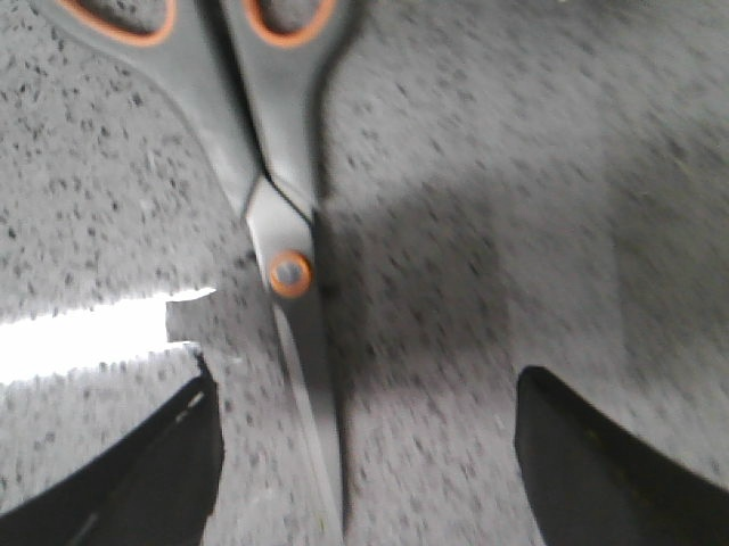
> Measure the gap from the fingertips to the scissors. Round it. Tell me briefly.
Measured from the fingertips, the scissors is 0.09m away.
